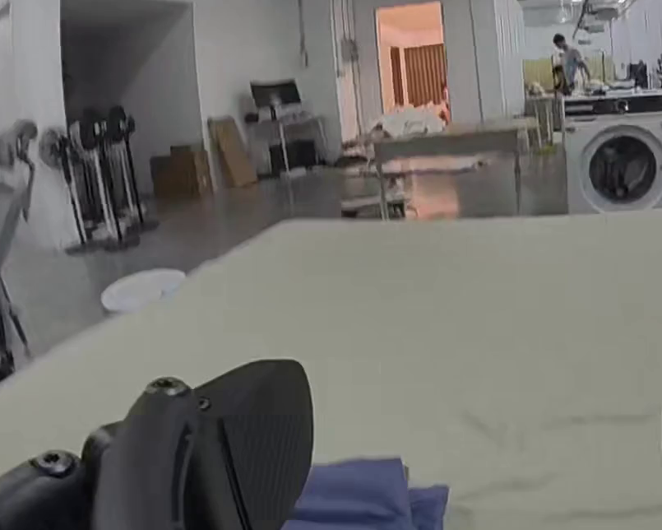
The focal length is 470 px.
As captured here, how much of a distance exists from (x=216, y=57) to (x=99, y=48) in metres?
2.089

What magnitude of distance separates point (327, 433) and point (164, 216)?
15.475 feet

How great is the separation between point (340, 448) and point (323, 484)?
0.136 metres

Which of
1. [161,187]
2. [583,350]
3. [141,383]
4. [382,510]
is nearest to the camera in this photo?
[382,510]

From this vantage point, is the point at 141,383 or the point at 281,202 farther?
the point at 281,202

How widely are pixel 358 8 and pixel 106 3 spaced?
13.368 feet

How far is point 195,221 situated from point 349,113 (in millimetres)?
3645

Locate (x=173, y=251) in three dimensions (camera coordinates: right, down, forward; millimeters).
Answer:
(-1222, -58, 3585)

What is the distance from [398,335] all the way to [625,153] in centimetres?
192.6

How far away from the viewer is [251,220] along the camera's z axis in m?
4.242

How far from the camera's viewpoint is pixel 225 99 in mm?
5891

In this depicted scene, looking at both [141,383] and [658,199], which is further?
[658,199]

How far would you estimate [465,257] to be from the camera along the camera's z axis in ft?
3.299

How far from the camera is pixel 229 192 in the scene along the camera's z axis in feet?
18.948

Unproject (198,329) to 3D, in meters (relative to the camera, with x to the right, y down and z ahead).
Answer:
(-0.248, 0.124, 0.868)

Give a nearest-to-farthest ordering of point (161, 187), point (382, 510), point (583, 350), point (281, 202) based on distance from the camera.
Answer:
point (382, 510), point (583, 350), point (281, 202), point (161, 187)

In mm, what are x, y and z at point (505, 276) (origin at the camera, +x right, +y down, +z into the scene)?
(331, 30, 861)

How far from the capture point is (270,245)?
1301 mm

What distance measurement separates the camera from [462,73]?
21.283 ft

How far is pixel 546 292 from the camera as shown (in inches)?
29.93

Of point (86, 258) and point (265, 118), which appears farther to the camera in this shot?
point (265, 118)

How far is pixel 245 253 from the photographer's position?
4.165 ft

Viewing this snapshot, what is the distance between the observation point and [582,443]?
42.7 cm
